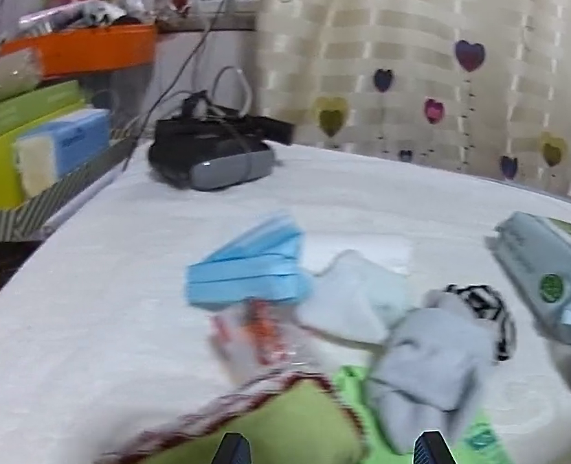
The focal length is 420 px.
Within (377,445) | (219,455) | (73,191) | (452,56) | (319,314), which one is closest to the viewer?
(219,455)

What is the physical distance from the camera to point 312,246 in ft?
1.057

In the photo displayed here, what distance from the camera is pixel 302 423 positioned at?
6.27 inches

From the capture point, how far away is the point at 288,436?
15.4cm

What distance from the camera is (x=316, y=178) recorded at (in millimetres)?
517

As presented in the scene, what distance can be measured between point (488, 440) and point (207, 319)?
185mm

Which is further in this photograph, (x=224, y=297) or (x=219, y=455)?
(x=224, y=297)

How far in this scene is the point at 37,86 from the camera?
1.797 feet

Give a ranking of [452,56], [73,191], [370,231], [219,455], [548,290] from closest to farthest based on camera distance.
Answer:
1. [219,455]
2. [548,290]
3. [370,231]
4. [73,191]
5. [452,56]

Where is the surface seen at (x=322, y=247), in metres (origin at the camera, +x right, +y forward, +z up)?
(0.028, 0.323, -0.012)

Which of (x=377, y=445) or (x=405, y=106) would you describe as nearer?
(x=377, y=445)

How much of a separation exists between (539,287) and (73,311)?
352 millimetres

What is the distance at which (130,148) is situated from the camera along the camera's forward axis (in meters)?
0.615

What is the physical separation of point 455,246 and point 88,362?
335 millimetres

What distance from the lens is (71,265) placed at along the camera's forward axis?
1.056 feet

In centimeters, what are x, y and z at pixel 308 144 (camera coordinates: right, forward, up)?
(3.7, 74.0, 15.6)

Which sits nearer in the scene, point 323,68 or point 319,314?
point 319,314

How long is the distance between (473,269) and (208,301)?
0.771ft

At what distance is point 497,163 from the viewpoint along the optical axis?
750 mm

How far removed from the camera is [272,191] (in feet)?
1.547

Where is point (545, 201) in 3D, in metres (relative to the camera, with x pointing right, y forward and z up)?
(0.397, 0.572, 0.068)

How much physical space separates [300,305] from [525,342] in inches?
6.63

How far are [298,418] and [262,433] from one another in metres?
0.017
